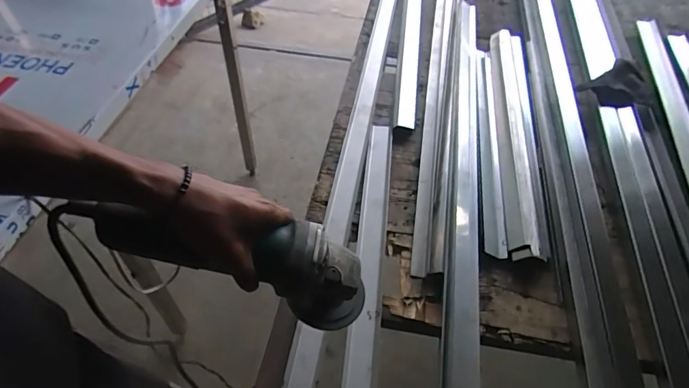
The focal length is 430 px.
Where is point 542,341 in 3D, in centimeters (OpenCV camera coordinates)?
(25.8, 19.2, 56.4)

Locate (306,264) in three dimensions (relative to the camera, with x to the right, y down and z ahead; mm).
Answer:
(-37, 69, 422)

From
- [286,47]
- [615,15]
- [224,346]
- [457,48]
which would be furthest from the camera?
[286,47]

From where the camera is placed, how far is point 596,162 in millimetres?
788

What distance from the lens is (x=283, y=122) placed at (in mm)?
2004

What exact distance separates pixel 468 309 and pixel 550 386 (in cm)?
94.5

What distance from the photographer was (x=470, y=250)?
64.6 centimetres

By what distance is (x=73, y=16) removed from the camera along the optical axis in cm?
125.7

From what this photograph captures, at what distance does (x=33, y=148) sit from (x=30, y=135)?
0.43 inches

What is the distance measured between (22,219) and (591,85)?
40.11 inches

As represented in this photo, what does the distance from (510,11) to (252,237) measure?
1.008 meters

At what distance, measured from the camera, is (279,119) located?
6.632ft

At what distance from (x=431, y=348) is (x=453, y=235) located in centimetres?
82.9

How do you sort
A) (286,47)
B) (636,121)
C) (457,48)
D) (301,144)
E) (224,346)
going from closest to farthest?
(636,121) → (457,48) → (224,346) → (301,144) → (286,47)

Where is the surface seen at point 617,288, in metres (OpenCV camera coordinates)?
(0.395, 0.136, 0.625)

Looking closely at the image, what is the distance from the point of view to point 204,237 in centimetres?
39.2

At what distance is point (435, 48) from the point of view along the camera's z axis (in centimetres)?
96.2

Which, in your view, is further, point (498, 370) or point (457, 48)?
point (498, 370)

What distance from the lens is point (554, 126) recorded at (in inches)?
32.55

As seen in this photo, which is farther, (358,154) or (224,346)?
(224,346)

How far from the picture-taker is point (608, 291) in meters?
0.624

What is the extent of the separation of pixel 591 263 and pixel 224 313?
1116 mm

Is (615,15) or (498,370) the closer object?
(615,15)
